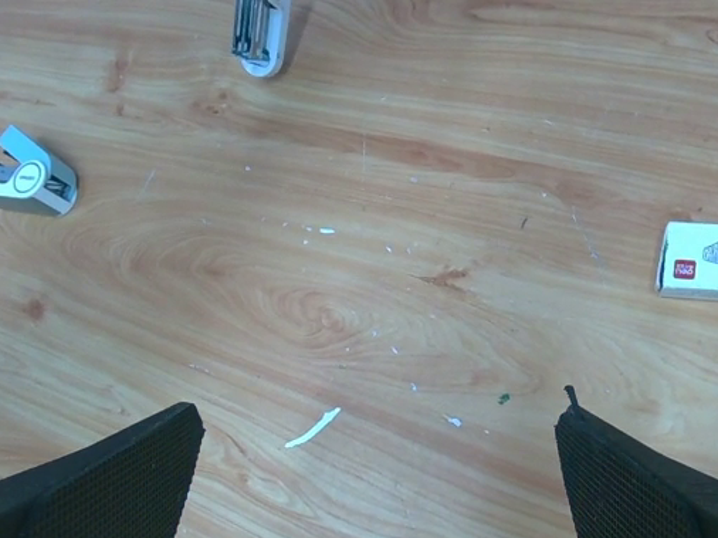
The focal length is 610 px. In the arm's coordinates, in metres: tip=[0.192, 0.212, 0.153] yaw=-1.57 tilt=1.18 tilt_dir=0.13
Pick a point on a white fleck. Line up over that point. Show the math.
White fleck: pixel (328, 418)
Where the gripper would land: (480, 467)
Offset right in the picture ≈ -0.075 m
Offset up in the picture ≈ 0.026 m
Picture right, in the arm's axes = (cos(yaw), sin(yaw)) = (cos(-1.57), sin(-1.57)) = (0.001, -1.000)
Picture up, in the arm's axes = (-sin(yaw), cos(yaw)) = (1.000, 0.001)
Move = offset right × picture right + offset up × picture up = -0.075 × (0.001, -1.000) + 0.026 × (1.000, 0.001) = (0.026, 0.075) m
Goal = tip + move = (0.192, 0.212) + (0.026, 0.075) = (0.218, 0.287) m
Distance to move = √(0.026² + 0.075²) = 0.079 m
Already lined up (within 0.02 m)? 0.079 ≥ 0.02, so no
